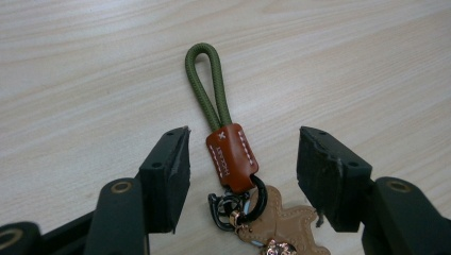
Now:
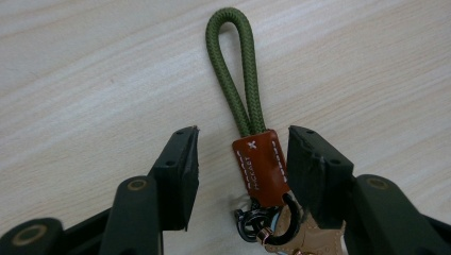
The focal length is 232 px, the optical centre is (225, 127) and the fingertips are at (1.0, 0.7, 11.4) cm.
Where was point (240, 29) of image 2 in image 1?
[211, 57]
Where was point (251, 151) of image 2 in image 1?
[221, 141]
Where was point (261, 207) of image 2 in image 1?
[232, 192]
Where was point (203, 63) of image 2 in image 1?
[182, 81]
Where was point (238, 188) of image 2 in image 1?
[213, 181]
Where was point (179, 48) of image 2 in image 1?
[162, 71]
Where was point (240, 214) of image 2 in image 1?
[214, 197]
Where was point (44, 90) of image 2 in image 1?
[48, 98]
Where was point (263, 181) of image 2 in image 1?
[232, 166]
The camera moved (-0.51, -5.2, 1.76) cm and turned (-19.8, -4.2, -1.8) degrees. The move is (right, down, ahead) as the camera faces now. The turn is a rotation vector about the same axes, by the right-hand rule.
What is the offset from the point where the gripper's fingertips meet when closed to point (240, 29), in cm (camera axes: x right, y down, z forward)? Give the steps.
Match in image 1: (211, 57)
Lens distortion: small
With the camera's turn undone = (211, 57) rotated by (19.8, 4.2, 1.8) degrees = (231, -45)
Parallax in y = -45 − 29 = -74 px
Pixels from centre = -45 − 127 = -172 px
Depth = (focal length × move down − pixels from centre × move ahead) / parallax = (232 × (-5.2) − (-172) × 1.76) / (-74) = (-1206.4 − (-302.72)) / (-74) = -903.68 / (-74) = 12.2 cm
Right of the camera = (x − centre x) × depth / focal length = (240 − 225) × 12.2 / 232 = 0.8 cm
Down from the camera = (y − centre y) × depth / focal length = (29 − 127) × 12.2 / 232 = -5.2 cm
From the fingertips = (right, down, depth) − fingertips = (0.8, -5.2, 12.2) − (1.0, 0.7, 11.4) = (-0.2, -5.9, 0.8) cm
Is that point where the fingertips would close? no
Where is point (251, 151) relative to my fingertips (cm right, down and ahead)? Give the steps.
Match in image 1: (221, 141)
Lens distortion: small
With the camera's turn undone = (221, 141) rotated by (19.8, 4.2, 1.8) degrees = (239, 59)
Parallax in y = 59 − 151 = -92 px
Pixels from centre = 59 − 127 = -68 px
Depth = (focal length × move down − pixels from centre × move ahead) / parallax = (232 × (-5.2) − (-68) × 1.76) / (-92) = (-1206.4 − (-119.68)) / (-92) = -1086.72 / (-92) = 11.8 cm
Right of the camera = (x − centre x) × depth / focal length = (251 − 225) × 11.8 / 232 = 1.3 cm
Down from the camera = (y − centre y) × depth / focal length = (151 − 127) × 11.8 / 232 = 1.2 cm
From the fingertips = (right, down, depth) − fingertips = (1.3, 1.2, 11.8) − (1.0, 0.7, 11.4) = (0.3, 0.5, 0.4) cm
Is that point where the fingertips would close? yes
